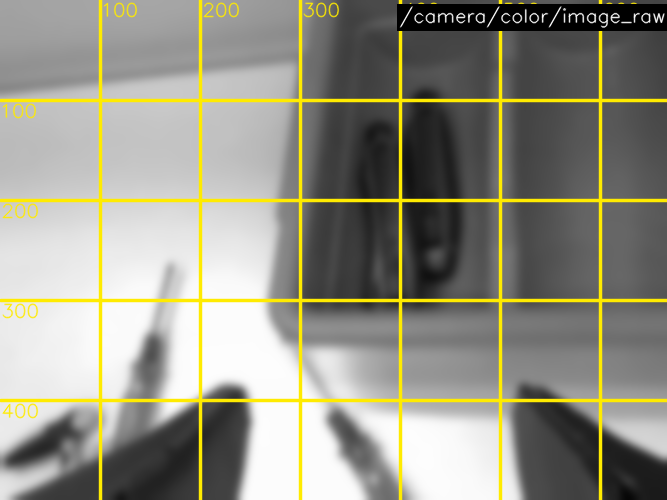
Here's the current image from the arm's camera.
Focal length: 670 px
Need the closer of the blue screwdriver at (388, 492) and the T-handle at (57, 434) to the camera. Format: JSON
{"answer": "blue screwdriver"}
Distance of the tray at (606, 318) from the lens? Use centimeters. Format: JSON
{"answer_cm": 33.8}
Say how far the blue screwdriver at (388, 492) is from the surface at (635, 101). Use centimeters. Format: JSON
{"answer_cm": 32.7}
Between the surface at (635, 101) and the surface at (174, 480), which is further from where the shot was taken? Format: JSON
{"answer": "surface at (635, 101)"}
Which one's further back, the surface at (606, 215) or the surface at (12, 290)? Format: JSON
{"answer": "surface at (12, 290)"}
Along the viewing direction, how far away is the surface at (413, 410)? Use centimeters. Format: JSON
{"answer_cm": 43.9}
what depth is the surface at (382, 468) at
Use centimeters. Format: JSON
{"answer_cm": 41.7}
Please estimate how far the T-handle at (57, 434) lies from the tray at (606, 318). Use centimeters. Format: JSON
{"answer_cm": 39.5}
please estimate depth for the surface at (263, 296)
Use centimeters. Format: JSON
{"answer_cm": 51.4}
